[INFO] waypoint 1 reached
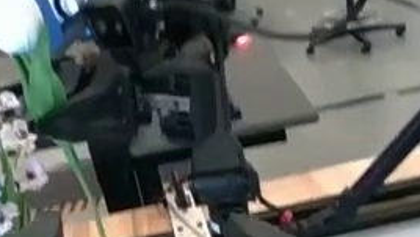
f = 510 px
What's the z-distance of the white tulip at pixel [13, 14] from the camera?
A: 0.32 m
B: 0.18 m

A

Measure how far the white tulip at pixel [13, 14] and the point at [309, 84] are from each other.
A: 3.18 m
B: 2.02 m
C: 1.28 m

A

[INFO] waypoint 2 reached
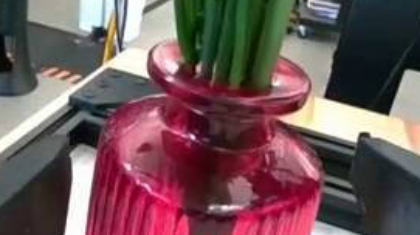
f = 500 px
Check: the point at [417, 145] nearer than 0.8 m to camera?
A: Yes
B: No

A

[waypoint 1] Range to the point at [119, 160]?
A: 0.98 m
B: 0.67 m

A

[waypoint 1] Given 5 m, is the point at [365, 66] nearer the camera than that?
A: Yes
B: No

A

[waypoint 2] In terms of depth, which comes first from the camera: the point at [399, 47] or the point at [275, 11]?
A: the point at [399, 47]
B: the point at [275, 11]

B

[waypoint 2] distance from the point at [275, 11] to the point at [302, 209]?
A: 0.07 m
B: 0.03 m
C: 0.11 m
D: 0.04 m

D

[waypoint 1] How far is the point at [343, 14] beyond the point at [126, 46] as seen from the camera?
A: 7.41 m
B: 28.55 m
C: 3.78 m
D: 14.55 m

C

